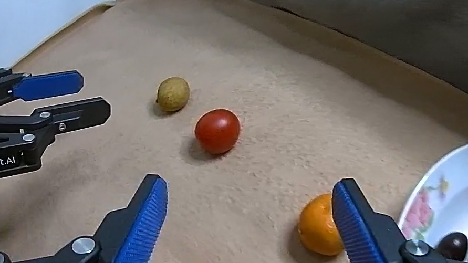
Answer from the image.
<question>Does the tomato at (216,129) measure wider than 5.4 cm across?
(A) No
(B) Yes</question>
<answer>A</answer>
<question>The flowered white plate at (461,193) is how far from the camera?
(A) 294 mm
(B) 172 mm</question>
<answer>B</answer>
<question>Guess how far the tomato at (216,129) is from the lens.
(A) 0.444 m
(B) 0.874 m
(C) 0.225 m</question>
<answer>C</answer>
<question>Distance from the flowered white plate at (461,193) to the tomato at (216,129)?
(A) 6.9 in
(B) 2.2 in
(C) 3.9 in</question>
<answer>A</answer>
